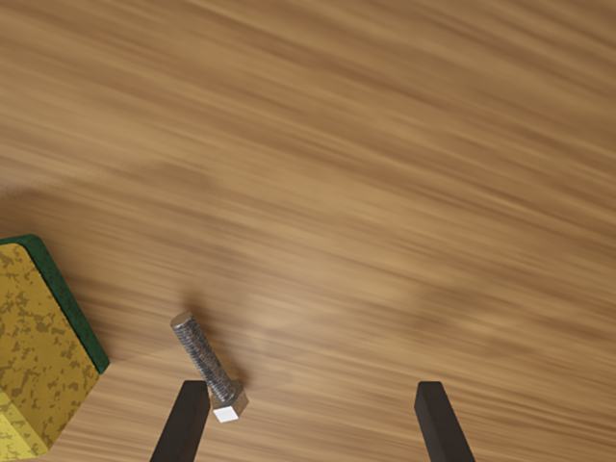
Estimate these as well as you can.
So how far away from us is the surface at (71, 263) in this picture? Roughly is fine. Don't use digits. Answer: eleven centimetres
From this vantage point, how far off is the surface at (597, 150)? Roughly is fine. Don't use digits. Answer: ten centimetres
what is distance of the bolt near (210, 369) to the camera
Roughly is fine. Don't use digits. Answer: twelve centimetres
Estimate how far the bolt near (210, 369) lies from the surface at (386, 317) in the physical scene. Roughly is fine. Don't use digits. Answer: seven centimetres
Let me know the depth of the surface at (386, 317). Roughly is fine. Don't use digits. Answer: twelve centimetres
Could you work out the distance between the surface at (71, 263) and the surface at (597, 150)? Roughly is fine. Don't use digits. Answer: seventeen centimetres
